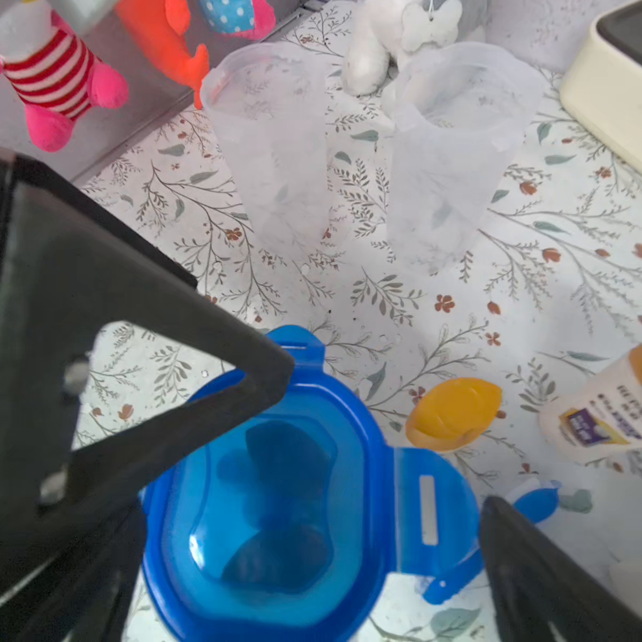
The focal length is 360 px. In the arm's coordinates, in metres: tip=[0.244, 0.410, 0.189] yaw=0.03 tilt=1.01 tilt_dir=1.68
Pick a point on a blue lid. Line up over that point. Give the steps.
Blue lid: pixel (325, 487)
Spot straight below the gripper: (324, 523)
Error right in the image ≈ 0.000 m
Error up in the image ≈ 0.010 m
Image right, in the arm's axes = (cos(yaw), sin(yaw)) = (cos(0.03), sin(0.03)) = (1.000, 0.030)
Image up, in the arm's axes = (-sin(yaw), cos(yaw)) = (-0.030, 1.000)
Move = error right × image right + error up × image up = 0.000 × (1.000, 0.030) + 0.010 × (-0.030, 1.000) = (0.000, 0.010) m
Goal = tip + move = (0.244, 0.410) + (0.000, 0.010) = (0.244, 0.420) m
Length of the move = √(0.000² + 0.010²) = 0.010 m
Lined up already (within 0.02 m)? 0.010 < 0.02, so yes
